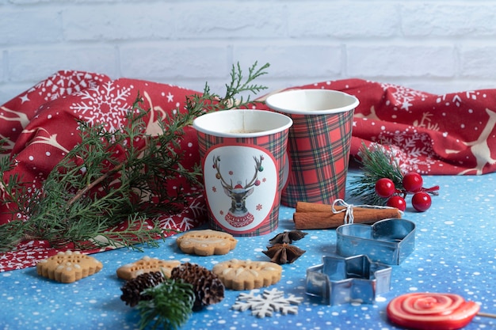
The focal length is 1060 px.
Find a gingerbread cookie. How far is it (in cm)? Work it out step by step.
Position in the image: (247, 274)
Opposite edges: (212, 271), (280, 274)
Apparent span = sqrt((280 - 212)**2 + (274 - 271)**2) = 68 px
Physical span ~ 4.8 cm
Depth = focal length * physical span / apparent span = 1060 * 4.8 / 68 = 74.8 cm
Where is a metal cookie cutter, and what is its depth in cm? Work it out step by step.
Position in the image: (348, 279)
Opposite edges: (307, 281), (390, 278)
Apparent span = sqrt((390 - 307)**2 + (281 - 278)**2) = 83 px
Physical span ~ 5.7 cm
Depth = focal length * physical span / apparent span = 1060 * 5.7 / 83 = 72.8 cm
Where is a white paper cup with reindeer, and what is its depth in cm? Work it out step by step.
Position in the image: (243, 168)
Opposite edges: (242, 109), (245, 234)
Apparent span = sqrt((245 - 242)**2 + (234 - 109)**2) = 125 px
Physical span ~ 9.8 cm
Depth = focal length * physical span / apparent span = 1060 * 9.8 / 125 = 83.1 cm
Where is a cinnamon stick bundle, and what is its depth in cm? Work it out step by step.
Position in the image: (337, 219)
Opposite edges: (293, 217), (400, 214)
Apparent span = sqrt((400 - 293)**2 + (217 - 214)**2) = 107 px
Physical span ~ 8.7 cm
Depth = focal length * physical span / apparent span = 1060 * 8.7 / 107 = 86.2 cm
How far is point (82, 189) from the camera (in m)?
0.86
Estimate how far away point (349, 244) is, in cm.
78.6
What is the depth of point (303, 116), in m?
0.86
